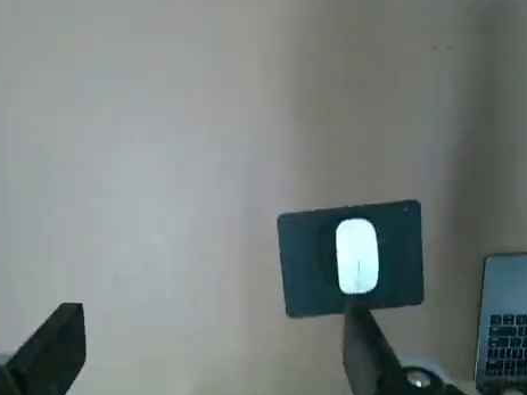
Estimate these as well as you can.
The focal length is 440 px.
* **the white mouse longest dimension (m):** 0.112
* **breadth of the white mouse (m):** 0.059
